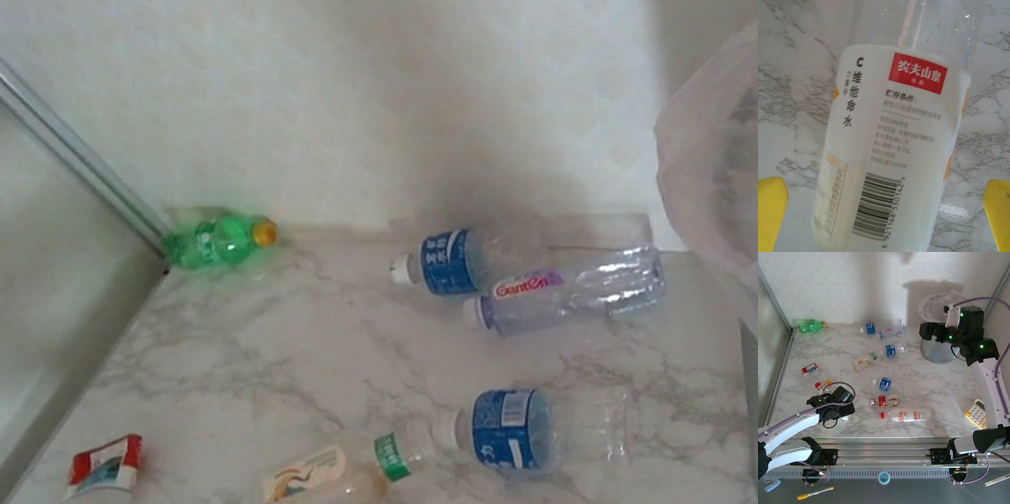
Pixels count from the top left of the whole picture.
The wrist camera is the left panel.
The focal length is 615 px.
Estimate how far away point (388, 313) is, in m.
0.667
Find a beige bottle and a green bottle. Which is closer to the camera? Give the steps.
Beige bottle: pixel (329, 484), depth ≈ 50.1 cm
Green bottle: pixel (220, 241), depth ≈ 77.0 cm
Compare the depths: 50.1 < 77.0
Answer: beige bottle
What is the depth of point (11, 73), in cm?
69.2
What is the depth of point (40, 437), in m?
0.769
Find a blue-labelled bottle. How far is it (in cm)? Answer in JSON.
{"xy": [539, 426], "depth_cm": 47.6}
